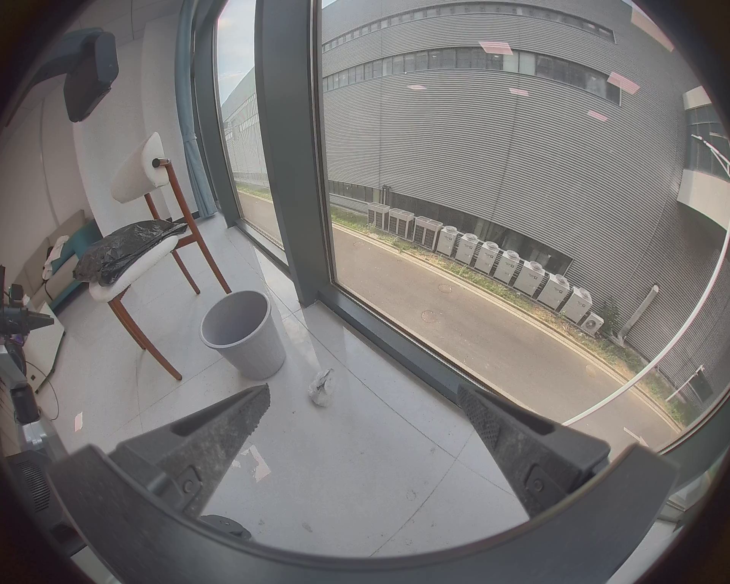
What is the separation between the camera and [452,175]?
0.345 m

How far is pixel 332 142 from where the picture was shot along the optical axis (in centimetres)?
49.8

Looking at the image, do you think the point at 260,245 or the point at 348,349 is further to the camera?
the point at 260,245

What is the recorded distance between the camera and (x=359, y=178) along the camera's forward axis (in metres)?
0.508

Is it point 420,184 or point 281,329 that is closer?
point 420,184

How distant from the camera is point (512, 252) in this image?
0.336m

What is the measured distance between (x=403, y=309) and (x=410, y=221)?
0.942 feet

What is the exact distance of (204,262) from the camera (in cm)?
117.4

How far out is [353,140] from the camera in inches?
17.84

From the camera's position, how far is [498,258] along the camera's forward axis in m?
0.363

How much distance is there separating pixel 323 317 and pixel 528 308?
696mm

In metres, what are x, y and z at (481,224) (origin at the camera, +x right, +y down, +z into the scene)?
(0.240, -0.138, 0.356)

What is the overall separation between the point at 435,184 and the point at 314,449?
721 mm

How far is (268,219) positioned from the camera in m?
1.161

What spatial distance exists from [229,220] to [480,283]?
2.051m

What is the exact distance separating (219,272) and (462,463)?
1088 millimetres

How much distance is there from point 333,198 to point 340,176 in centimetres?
8.9

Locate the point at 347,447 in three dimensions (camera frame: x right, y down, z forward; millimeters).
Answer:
(-44, 418, 447)

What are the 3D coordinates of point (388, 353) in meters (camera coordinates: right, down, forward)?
(0.083, 0.210, 0.664)

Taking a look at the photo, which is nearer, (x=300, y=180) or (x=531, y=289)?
(x=531, y=289)

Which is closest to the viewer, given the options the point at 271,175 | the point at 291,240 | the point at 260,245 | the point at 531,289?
the point at 531,289

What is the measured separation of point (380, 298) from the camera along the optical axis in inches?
27.66

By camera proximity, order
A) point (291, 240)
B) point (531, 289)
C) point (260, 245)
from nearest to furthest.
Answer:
point (531, 289) < point (291, 240) < point (260, 245)
